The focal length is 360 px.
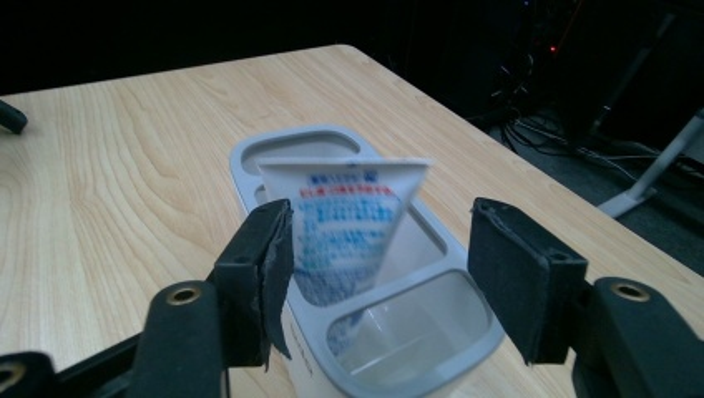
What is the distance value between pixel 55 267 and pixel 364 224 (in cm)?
24.8

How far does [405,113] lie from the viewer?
0.457 meters

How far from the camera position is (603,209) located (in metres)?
1.293

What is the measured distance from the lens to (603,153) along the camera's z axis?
1.604m

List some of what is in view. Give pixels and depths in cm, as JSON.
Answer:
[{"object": "white tube", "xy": [346, 228], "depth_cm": 13.2}]

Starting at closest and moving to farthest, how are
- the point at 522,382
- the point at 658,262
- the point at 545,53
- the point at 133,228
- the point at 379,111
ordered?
the point at 522,382, the point at 133,228, the point at 658,262, the point at 379,111, the point at 545,53

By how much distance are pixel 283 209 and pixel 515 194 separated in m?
0.331

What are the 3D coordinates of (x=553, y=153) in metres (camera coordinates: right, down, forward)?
(0.886, -0.198, 1.572)

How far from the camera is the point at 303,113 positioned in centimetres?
43.3

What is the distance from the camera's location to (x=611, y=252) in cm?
32.2

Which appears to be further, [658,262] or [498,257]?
[658,262]

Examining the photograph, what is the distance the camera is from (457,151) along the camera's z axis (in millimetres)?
409

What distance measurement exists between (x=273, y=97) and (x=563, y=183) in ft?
4.445

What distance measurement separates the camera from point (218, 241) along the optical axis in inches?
11.25

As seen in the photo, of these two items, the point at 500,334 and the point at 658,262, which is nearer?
the point at 500,334

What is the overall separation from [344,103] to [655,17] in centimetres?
132.6

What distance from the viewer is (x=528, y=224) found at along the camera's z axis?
82 mm

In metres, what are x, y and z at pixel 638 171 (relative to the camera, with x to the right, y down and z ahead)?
(1.211, -0.114, 1.511)
